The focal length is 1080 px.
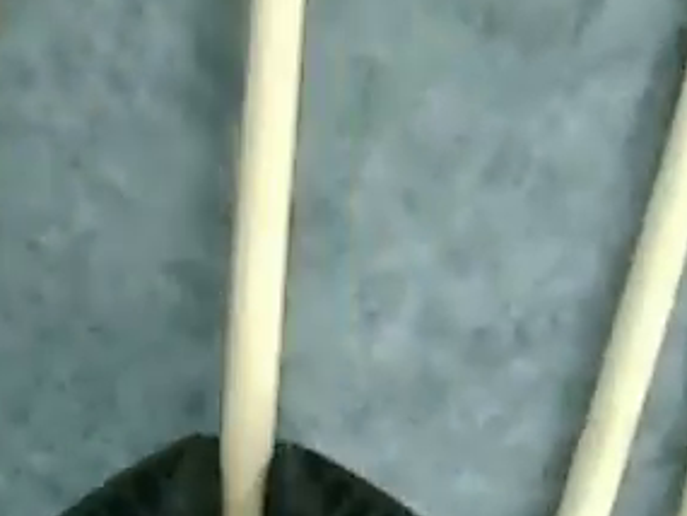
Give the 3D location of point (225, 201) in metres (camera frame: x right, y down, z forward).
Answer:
(-0.016, -0.008, 0.150)

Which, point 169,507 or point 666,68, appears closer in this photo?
point 169,507

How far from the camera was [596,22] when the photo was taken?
0.508 feet

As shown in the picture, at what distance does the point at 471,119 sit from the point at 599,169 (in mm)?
19

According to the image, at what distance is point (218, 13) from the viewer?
0.496 ft

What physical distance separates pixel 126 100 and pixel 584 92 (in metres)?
0.06

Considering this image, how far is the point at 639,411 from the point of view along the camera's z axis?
14.9 centimetres

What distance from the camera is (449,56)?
0.502 ft

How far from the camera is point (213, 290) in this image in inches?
5.86

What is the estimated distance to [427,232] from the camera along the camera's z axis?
0.15 meters

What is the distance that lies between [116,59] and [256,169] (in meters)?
0.03

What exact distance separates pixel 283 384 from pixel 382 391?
0.045ft

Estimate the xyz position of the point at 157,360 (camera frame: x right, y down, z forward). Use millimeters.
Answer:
(-25, 14, 148)

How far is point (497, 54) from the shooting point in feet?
0.50

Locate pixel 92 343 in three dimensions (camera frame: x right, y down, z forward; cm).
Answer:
(-3.4, 1.2, 14.7)

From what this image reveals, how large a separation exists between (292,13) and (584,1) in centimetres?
4.2

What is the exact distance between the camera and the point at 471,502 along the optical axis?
0.484 ft

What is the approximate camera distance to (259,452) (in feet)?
0.46
